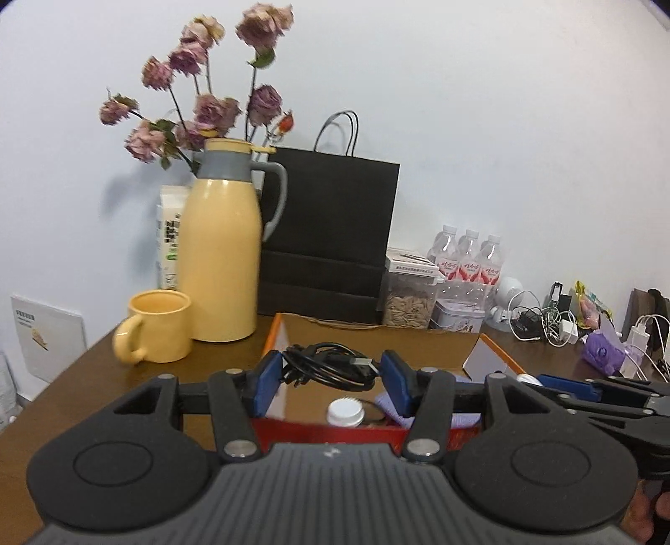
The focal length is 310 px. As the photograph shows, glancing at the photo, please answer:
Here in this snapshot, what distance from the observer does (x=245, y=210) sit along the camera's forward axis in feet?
1.47

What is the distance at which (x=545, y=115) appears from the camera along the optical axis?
624 mm

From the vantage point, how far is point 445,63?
589mm

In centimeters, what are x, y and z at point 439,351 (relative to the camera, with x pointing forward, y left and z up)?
(46.9, -16.9, -11.4)

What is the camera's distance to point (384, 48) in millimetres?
577

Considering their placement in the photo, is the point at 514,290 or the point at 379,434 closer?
the point at 379,434

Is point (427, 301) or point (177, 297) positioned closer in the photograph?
point (177, 297)

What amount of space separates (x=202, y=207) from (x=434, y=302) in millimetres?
460

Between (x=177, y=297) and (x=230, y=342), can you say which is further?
(x=230, y=342)

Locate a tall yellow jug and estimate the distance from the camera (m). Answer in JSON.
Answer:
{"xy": [224, 247], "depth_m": 0.432}

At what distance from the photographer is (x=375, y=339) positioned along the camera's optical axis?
0.46 m

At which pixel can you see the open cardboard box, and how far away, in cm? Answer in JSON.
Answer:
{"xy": [377, 336], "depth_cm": 45.7}

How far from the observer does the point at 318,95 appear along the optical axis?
0.61 m

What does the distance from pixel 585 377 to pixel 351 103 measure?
78.7 centimetres

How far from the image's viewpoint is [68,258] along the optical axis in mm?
666

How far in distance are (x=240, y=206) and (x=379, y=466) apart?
43.7cm

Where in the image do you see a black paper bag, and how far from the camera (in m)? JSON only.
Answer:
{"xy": [331, 235], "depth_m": 0.585}

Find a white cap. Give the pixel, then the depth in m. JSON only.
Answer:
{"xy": [346, 412], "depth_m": 0.321}

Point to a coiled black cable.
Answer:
(331, 364)

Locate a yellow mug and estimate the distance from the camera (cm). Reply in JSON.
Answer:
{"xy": [157, 327], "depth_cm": 36.2}

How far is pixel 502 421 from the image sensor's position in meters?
0.07

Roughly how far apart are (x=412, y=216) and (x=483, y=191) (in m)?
0.20

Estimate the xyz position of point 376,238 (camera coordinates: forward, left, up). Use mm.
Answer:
(583, -82, 78)
